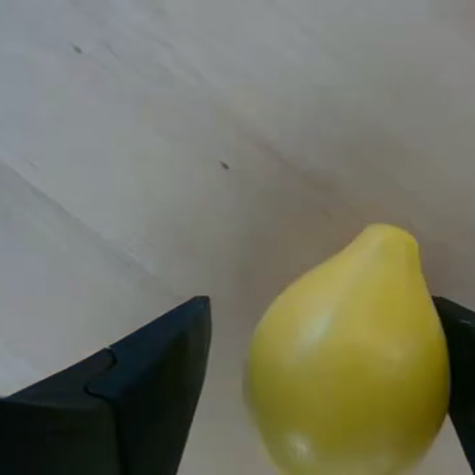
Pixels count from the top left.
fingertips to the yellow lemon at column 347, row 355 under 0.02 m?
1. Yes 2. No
2. No

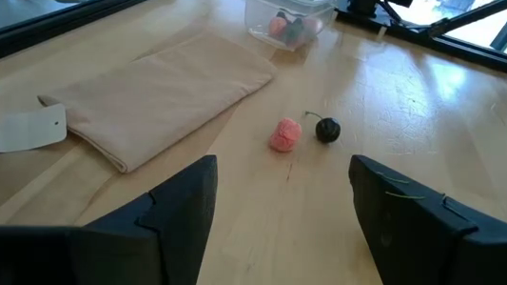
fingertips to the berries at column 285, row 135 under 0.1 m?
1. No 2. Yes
1. No

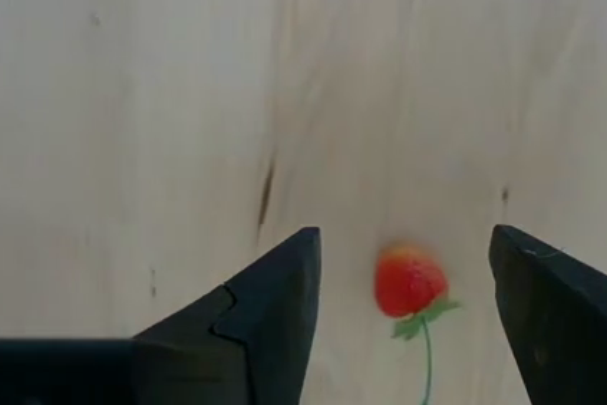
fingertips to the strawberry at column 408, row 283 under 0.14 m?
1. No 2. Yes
2. Yes

